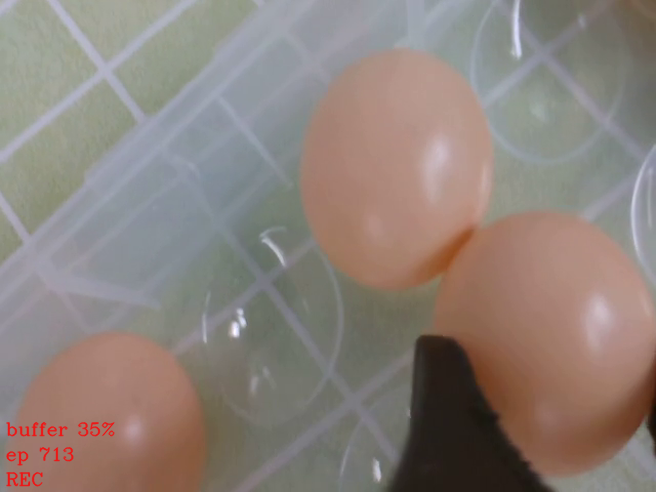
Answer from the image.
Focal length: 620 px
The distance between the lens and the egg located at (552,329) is 112 mm.
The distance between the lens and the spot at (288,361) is 179 mm.
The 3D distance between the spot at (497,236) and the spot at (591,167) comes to 60 mm.
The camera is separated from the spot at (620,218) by 165 mm.
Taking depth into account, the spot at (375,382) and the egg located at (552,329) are 72 mm apart.
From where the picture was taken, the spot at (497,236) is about 125 mm away.
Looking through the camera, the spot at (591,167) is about 168 mm away.
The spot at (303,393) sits 177 mm from the camera.
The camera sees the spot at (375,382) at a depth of 174 mm.
